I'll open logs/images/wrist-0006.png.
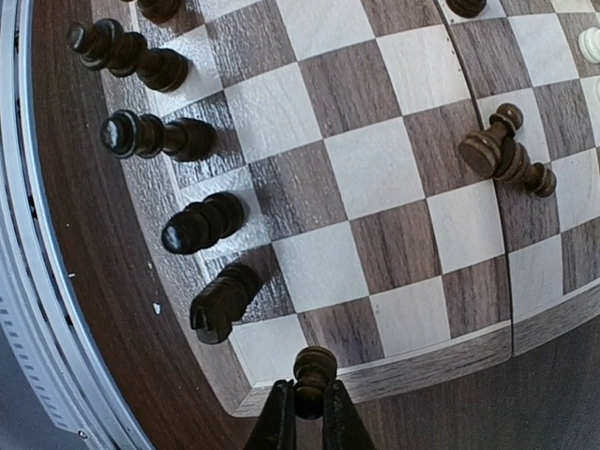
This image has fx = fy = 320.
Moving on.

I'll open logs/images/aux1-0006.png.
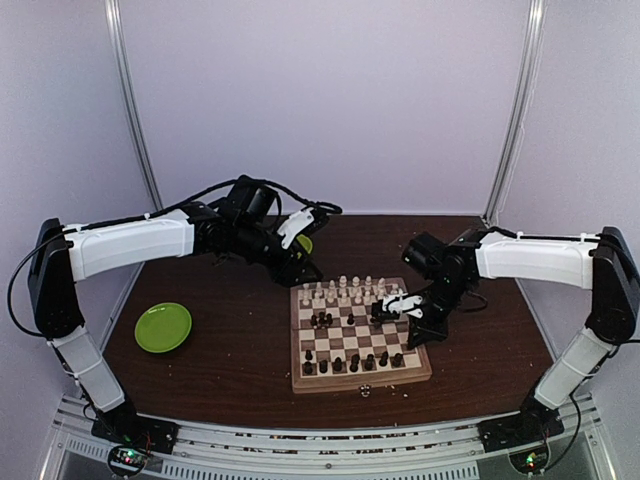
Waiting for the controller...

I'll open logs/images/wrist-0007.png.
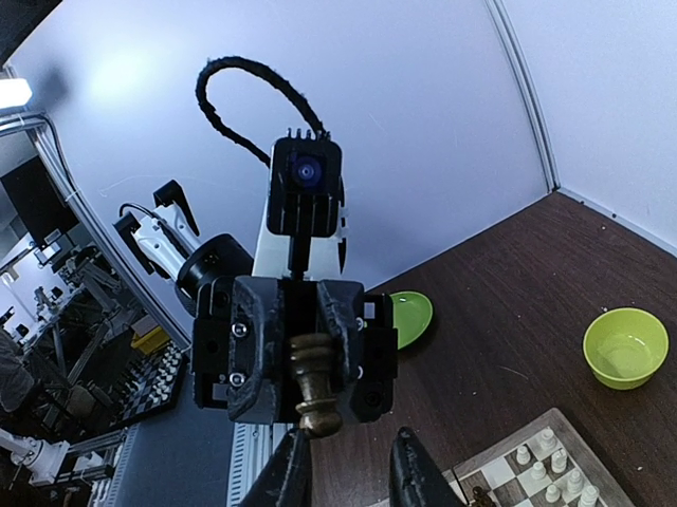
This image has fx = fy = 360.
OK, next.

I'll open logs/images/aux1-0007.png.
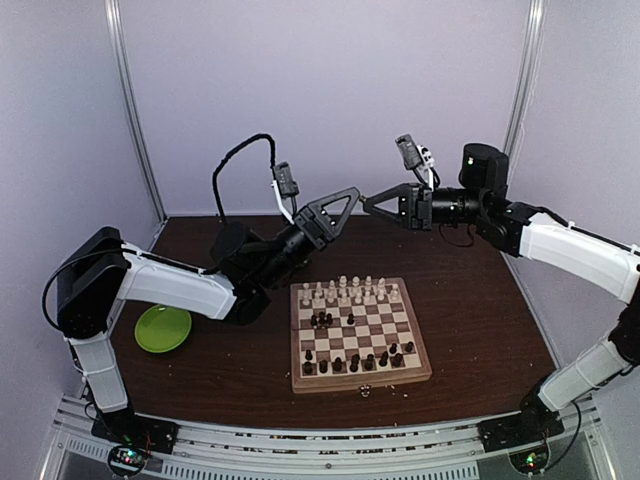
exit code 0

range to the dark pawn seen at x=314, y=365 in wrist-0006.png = 10 cm
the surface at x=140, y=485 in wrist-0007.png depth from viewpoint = 55 cm
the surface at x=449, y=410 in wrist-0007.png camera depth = 45 cm
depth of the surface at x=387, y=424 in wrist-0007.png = 48 cm
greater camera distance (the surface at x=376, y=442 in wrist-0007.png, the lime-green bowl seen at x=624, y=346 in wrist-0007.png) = The surface at x=376, y=442 in wrist-0007.png
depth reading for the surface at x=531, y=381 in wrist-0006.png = 15 cm
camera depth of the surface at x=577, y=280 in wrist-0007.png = 51 cm
